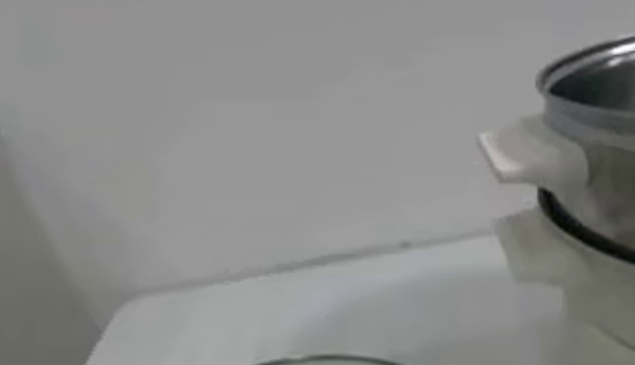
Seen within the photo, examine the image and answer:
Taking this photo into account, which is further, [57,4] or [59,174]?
[59,174]

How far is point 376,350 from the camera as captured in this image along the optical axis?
1.778 ft

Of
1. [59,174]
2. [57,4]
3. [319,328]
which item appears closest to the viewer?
[319,328]

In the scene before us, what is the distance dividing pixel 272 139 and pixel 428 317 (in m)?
0.26

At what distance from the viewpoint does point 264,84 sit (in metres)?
0.68

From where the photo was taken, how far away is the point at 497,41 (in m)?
0.66

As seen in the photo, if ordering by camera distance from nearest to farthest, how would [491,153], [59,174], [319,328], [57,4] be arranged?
[491,153] < [319,328] < [57,4] < [59,174]

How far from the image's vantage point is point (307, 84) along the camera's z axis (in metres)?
0.68

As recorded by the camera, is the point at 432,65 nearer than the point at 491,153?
No

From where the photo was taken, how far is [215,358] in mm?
583

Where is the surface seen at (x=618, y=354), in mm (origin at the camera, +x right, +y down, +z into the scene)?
(164, 93, 338)

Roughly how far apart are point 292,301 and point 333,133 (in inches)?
7.18

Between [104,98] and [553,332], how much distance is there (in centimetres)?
49.6

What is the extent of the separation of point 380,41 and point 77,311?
18.44 inches

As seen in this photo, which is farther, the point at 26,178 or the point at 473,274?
the point at 26,178

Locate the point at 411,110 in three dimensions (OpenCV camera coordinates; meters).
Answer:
(0.099, -0.074, 0.685)

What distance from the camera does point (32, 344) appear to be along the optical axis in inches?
30.69

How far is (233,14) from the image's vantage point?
2.166ft

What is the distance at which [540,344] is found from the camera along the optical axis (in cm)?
50.0

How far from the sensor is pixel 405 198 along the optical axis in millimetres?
715

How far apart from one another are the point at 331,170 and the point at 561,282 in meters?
0.39

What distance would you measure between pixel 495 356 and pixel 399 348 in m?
0.08

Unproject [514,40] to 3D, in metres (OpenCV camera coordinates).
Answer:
(0.199, -0.142, 0.660)
